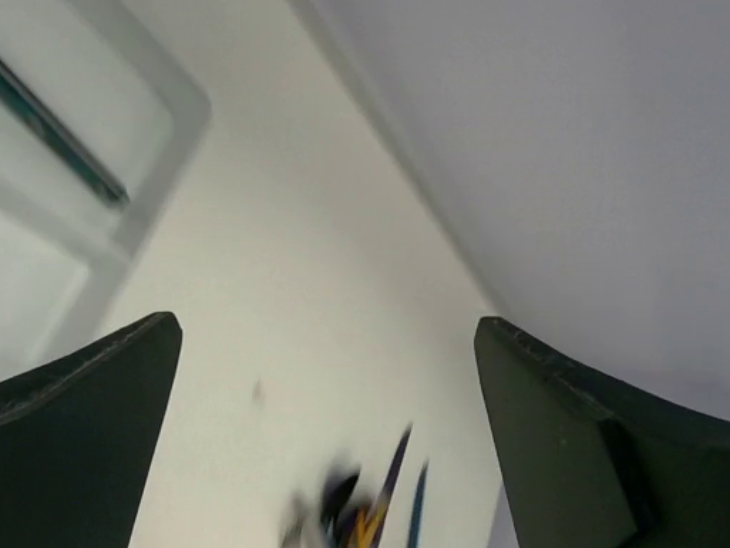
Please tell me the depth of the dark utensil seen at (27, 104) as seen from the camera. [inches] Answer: Roughly 9.9 inches
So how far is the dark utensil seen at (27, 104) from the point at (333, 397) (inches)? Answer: Roughly 12.6 inches
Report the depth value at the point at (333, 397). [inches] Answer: Roughly 18.8 inches
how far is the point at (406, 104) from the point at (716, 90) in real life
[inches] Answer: Roughly 9.8 inches
